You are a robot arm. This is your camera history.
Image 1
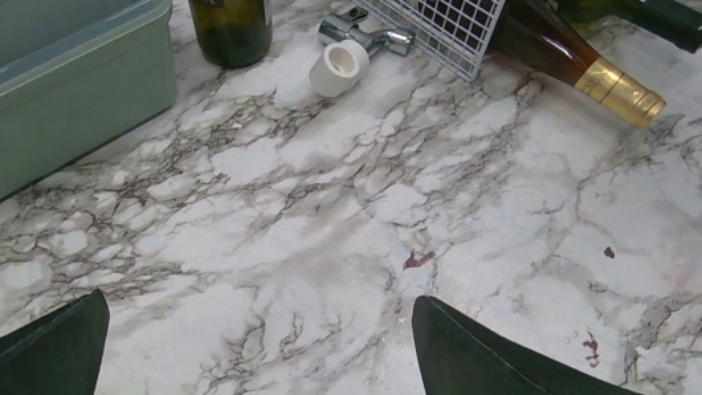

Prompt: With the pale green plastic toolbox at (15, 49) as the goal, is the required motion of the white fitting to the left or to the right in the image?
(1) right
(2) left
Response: 2

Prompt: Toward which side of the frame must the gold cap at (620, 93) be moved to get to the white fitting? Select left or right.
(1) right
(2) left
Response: 2

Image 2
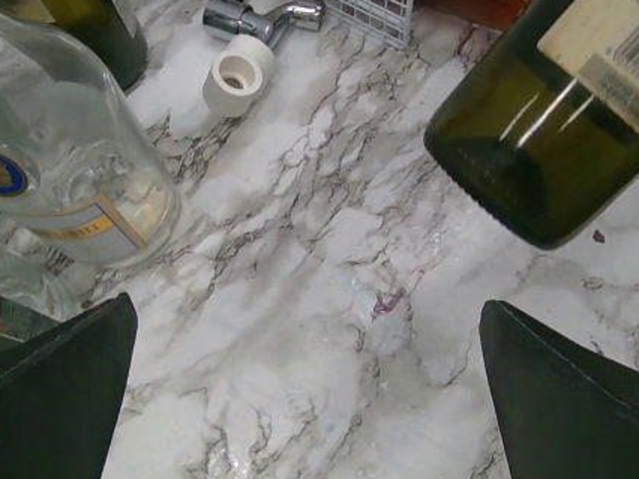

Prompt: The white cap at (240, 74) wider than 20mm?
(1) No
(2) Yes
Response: 2

